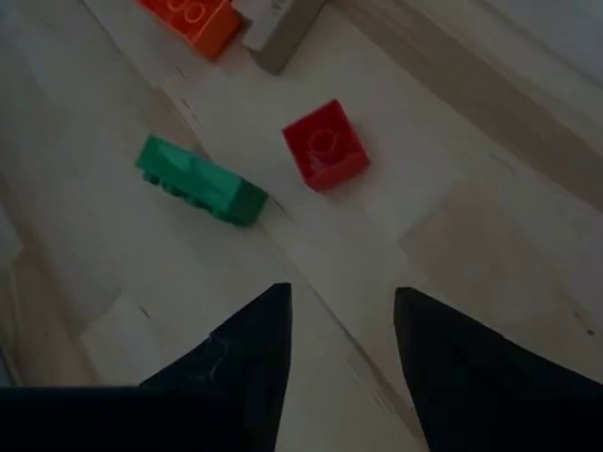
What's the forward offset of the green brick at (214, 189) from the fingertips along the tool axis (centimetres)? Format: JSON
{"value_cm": 10.2}
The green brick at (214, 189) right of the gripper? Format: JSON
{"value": false}
